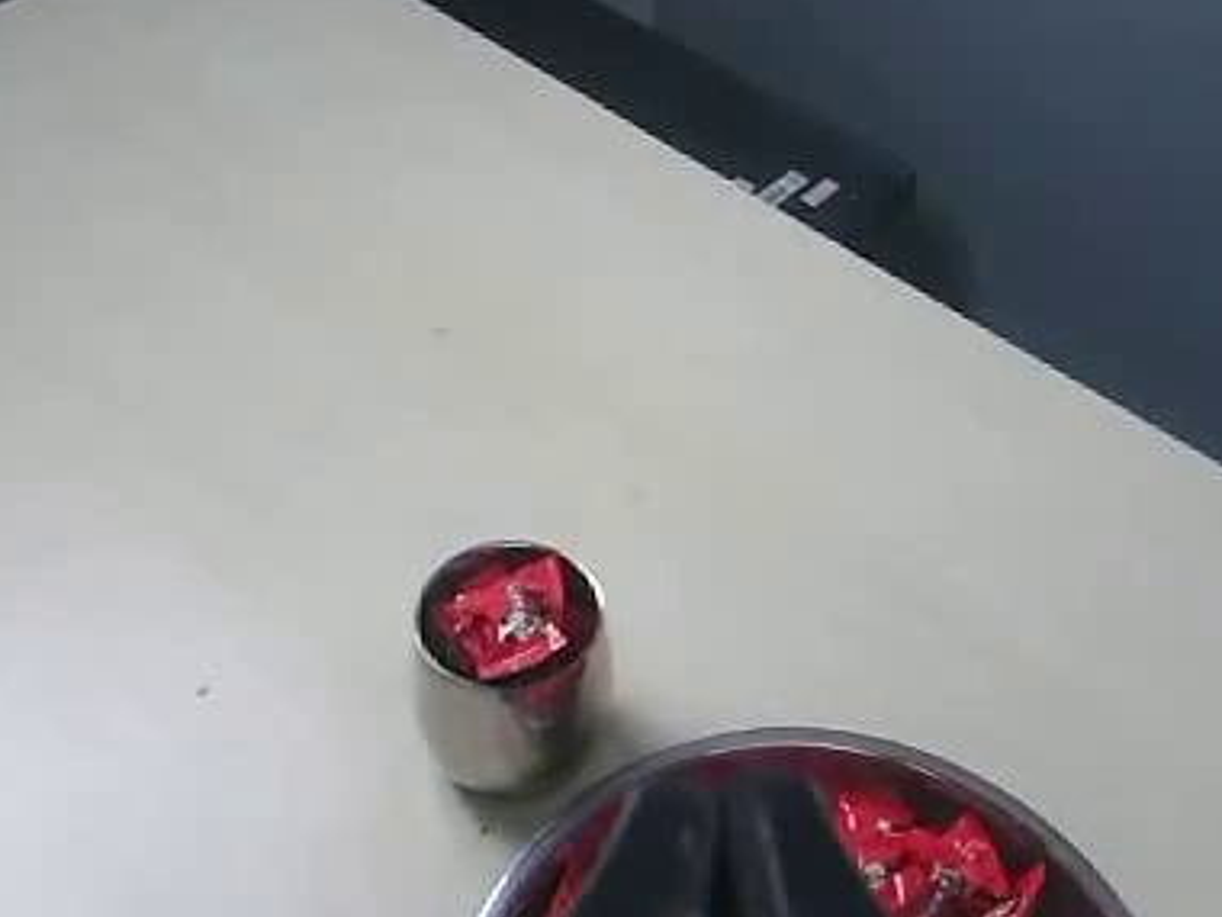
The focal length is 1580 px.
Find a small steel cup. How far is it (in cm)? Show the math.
Pixel: (503, 735)
Endpoints: (511, 542), (511, 793)
Size in pixels = 793 − 542 = 251 px
True size ≈ 8.9 cm
Distance from the camera = focal length × true size / size in pixels = 1580 × 8.9 / 251 = 56.0 cm
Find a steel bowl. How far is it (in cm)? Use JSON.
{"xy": [1075, 905], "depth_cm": 54.6}
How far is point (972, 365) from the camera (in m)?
0.78
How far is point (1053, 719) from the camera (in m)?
0.63
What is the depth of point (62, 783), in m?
0.59
